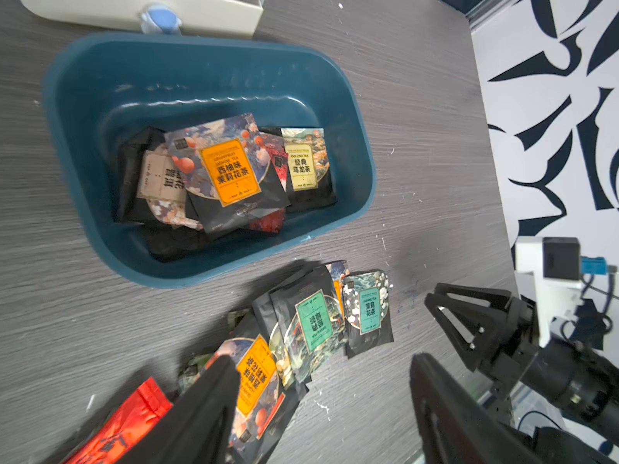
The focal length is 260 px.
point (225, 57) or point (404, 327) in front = Point (225, 57).
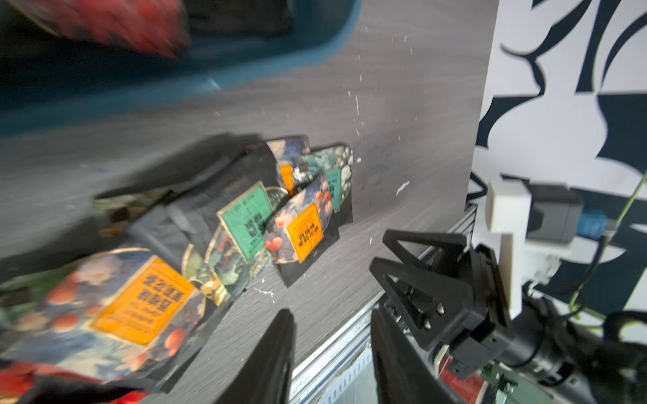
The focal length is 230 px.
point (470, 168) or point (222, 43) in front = Point (222, 43).
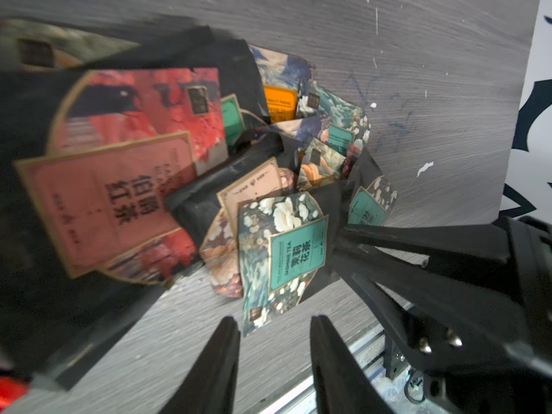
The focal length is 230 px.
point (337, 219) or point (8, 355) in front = Point (8, 355).
